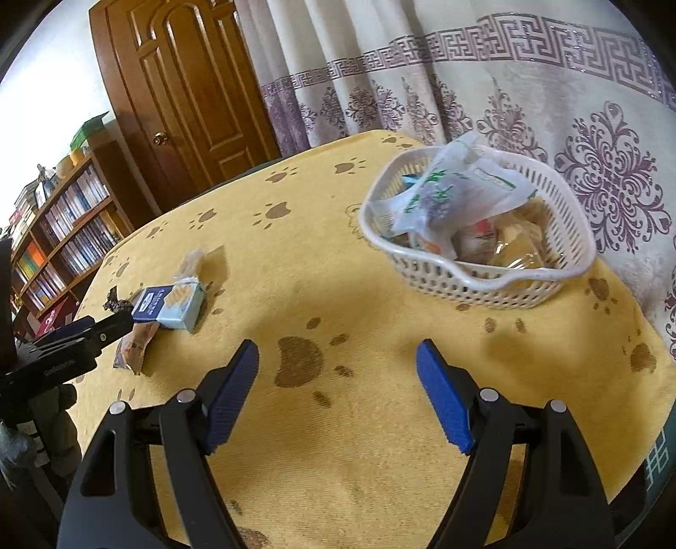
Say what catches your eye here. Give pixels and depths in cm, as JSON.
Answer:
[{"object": "basket", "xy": [478, 287], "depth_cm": 10.8}]

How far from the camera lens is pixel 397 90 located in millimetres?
414

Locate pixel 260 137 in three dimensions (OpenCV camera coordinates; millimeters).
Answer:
(-374, -693, 1123)

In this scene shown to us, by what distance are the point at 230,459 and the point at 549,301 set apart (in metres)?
0.27

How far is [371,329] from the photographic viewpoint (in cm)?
18.8

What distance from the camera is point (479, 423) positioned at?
0.06 m

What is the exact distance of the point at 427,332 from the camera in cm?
17.4

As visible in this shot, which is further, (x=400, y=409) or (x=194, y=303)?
(x=194, y=303)

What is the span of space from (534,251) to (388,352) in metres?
0.12

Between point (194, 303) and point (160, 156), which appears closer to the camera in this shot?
point (194, 303)

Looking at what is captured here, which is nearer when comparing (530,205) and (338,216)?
(530,205)

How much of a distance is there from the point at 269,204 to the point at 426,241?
0.965 ft

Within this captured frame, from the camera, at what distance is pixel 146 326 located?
0.751 feet

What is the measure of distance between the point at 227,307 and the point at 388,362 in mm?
165

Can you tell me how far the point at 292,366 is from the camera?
7.15 inches

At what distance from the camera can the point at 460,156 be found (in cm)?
14.9

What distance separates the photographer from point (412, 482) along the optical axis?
10.7 centimetres

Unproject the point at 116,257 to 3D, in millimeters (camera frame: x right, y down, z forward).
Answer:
(-520, -45, 452)
